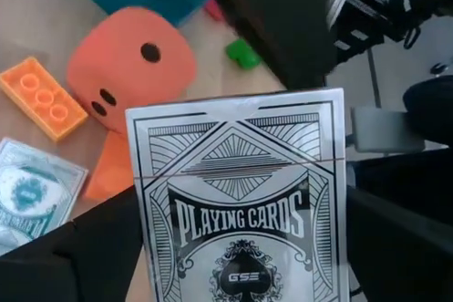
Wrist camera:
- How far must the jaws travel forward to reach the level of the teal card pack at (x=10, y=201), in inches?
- 3.3 inches.
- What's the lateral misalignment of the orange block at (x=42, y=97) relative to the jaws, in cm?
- Left: 14.5 centimeters.
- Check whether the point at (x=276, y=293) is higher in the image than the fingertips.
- No.
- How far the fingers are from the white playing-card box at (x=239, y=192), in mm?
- 22 millimeters.
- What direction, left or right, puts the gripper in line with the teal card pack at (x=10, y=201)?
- Left.
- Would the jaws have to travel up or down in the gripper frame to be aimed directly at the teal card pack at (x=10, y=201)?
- Down.
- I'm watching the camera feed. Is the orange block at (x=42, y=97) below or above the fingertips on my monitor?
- Above.
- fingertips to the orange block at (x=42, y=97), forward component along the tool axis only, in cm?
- 13.8 centimeters.
